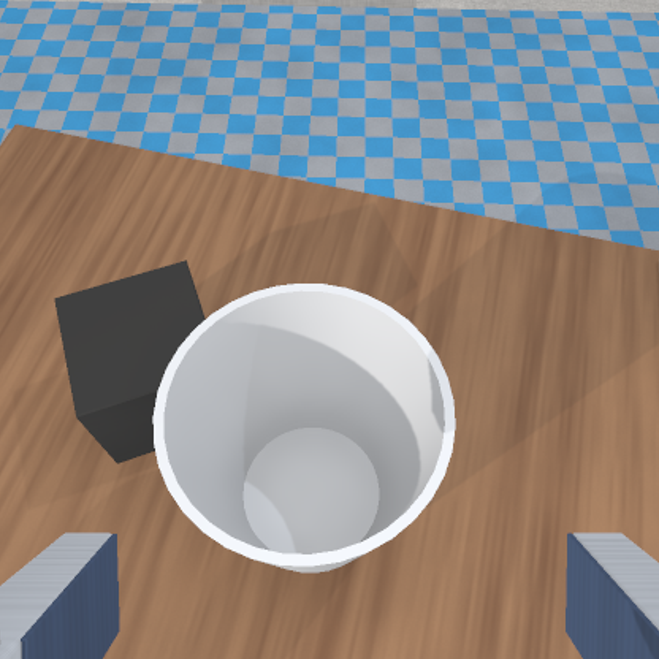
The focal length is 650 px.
Of the two, the cube at (125, 352) and the spot at pixel (29, 239), which is closest to the camera?

the cube at (125, 352)

Of the two, the spot at pixel (99, 282) and the cup at (304, 425), which is closest to the camera?

the cup at (304, 425)

Of the two, the spot at pixel (564, 259) and the spot at pixel (320, 41), which is closest to the camera?

the spot at pixel (564, 259)

what is distance of the spot at pixel (420, 83) to the camera
(Unit: cm) Round it.

about 39cm

